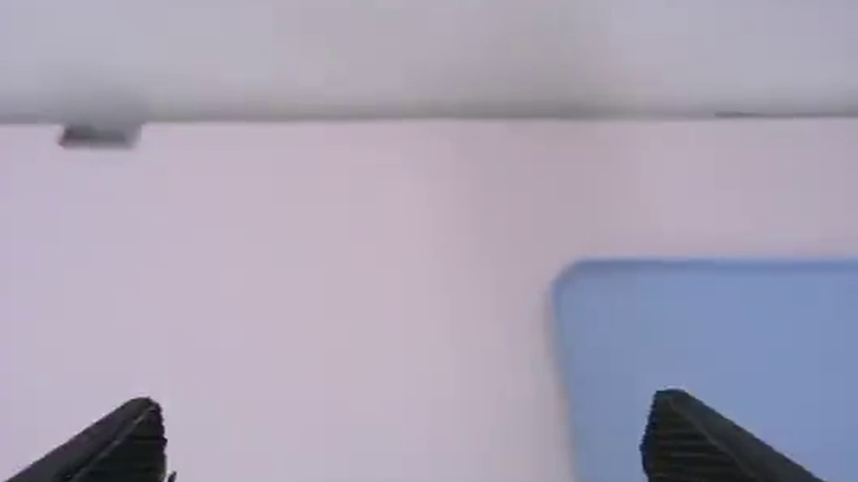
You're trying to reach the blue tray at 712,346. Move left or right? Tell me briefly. I'd say right.
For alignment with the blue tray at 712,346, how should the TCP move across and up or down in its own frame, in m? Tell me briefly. Shift 0.203 m right and 0.200 m down.
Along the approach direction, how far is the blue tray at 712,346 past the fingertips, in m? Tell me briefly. 0.268 m in the pointing direction.
